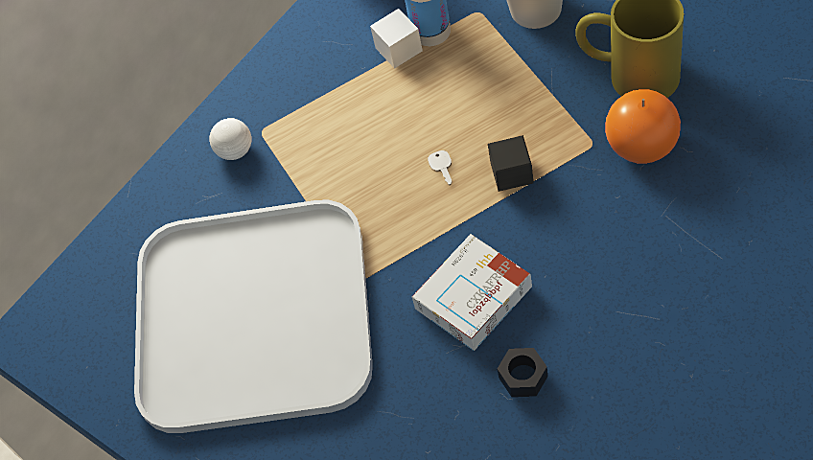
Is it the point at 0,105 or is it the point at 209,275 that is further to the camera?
the point at 0,105

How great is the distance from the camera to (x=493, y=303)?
3.994ft

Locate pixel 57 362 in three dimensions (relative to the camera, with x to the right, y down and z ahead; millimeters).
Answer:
(-336, 128, 1278)

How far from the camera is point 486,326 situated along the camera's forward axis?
1213mm

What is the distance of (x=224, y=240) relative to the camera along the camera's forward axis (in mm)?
1321

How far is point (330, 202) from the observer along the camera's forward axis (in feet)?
4.313

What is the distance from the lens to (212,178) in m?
1.367

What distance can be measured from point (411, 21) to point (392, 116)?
4.15 inches

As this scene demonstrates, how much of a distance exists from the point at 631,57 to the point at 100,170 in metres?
0.812

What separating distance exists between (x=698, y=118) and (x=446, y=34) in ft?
0.925

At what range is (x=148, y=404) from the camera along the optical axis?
123.6cm

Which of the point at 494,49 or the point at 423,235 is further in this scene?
the point at 494,49

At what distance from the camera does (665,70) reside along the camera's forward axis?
1.302 meters

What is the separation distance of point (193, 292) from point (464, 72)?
365 millimetres

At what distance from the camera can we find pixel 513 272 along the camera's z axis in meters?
1.231

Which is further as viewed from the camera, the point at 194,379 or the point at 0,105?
the point at 0,105

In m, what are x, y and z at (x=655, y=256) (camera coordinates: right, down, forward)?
(0.234, 0.025, 1.249)
